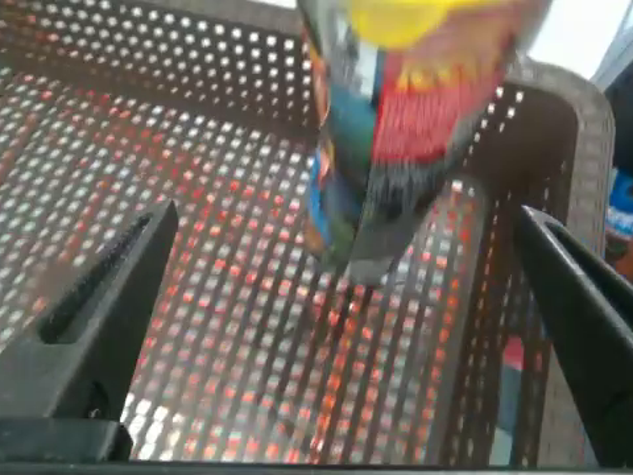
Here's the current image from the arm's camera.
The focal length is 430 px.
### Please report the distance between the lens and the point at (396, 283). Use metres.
The point at (396, 283) sits 0.275 meters from the camera.

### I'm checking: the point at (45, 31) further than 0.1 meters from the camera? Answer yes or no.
yes

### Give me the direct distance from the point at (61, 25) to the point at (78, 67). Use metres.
As the crow flies, the point at (61, 25) to the point at (78, 67) is 0.032 meters.

